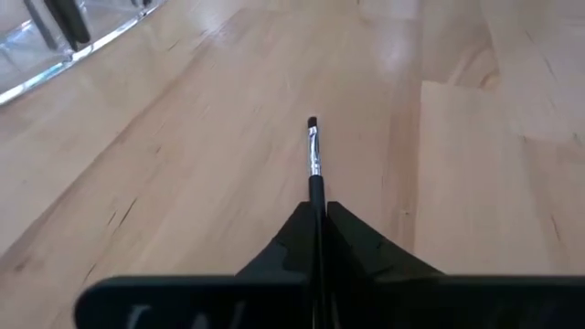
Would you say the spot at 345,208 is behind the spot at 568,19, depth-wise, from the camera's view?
no
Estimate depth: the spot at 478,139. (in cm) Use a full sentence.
The distance between the camera and the spot at 478,139 comes out to 10.7 cm.
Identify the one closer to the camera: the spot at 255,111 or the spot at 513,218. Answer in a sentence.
In the comparison between the spot at 255,111 and the spot at 513,218, the closer to the camera is the spot at 513,218.
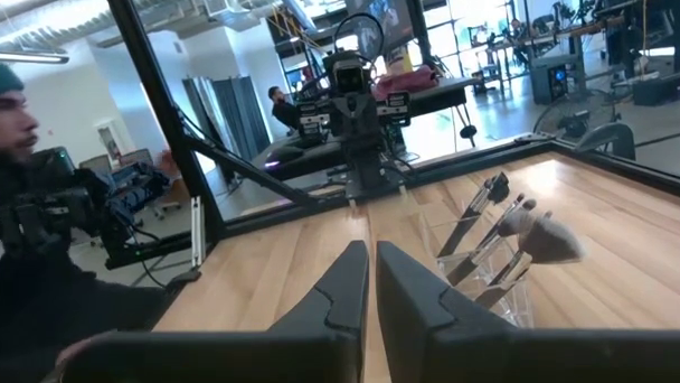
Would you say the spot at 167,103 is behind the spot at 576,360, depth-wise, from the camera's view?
yes
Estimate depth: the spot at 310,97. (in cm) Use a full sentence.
The distance between the camera and the spot at 310,97 comes out to 59.5 cm.
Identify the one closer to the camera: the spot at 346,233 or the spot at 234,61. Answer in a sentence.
In the comparison between the spot at 346,233 and the spot at 234,61, the closer to the camera is the spot at 346,233.
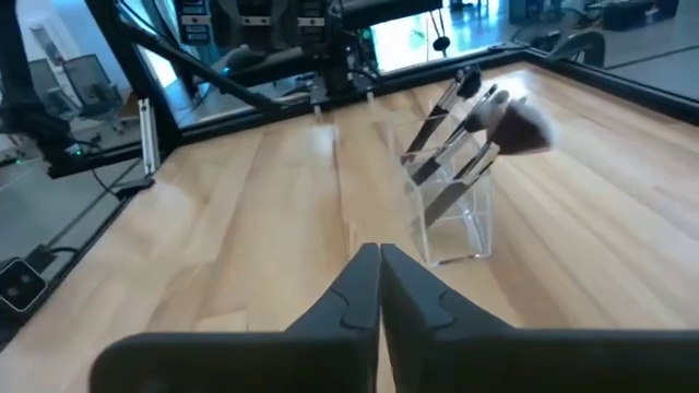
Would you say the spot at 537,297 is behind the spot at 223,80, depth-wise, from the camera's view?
no
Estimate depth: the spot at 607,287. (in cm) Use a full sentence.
The distance between the camera and the spot at 607,287 comes out to 24.2 cm.
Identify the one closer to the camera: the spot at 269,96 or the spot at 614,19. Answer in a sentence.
In the comparison between the spot at 269,96 and the spot at 614,19, the closer to the camera is the spot at 269,96.
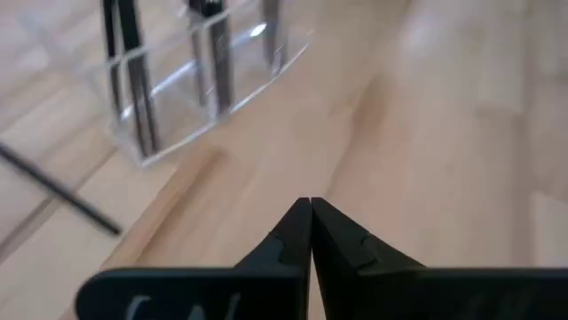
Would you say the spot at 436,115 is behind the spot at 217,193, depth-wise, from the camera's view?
yes
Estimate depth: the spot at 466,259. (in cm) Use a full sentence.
The distance between the camera and the spot at 466,259 comes out to 17.7 cm.
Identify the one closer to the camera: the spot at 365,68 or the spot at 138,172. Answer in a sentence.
In the comparison between the spot at 365,68 and the spot at 138,172, the closer to the camera is the spot at 138,172.
